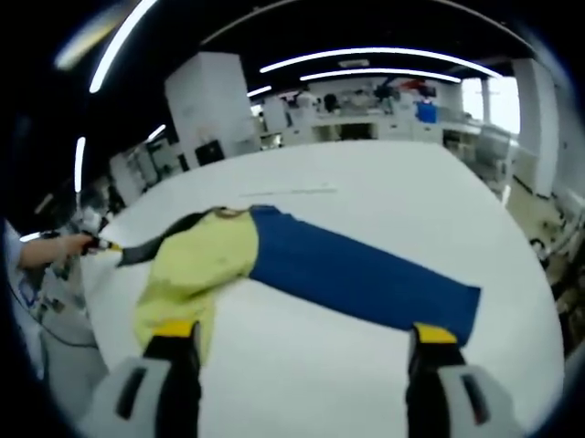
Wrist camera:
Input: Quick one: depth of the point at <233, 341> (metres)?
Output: 0.193 metres
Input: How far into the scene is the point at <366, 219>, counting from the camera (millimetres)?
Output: 333 millimetres
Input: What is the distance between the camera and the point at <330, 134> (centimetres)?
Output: 264.0 centimetres
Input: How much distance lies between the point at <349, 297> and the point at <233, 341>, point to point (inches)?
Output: 5.9 inches
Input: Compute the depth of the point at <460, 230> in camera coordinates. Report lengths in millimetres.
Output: 254 millimetres
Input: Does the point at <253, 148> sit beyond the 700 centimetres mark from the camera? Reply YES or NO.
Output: NO
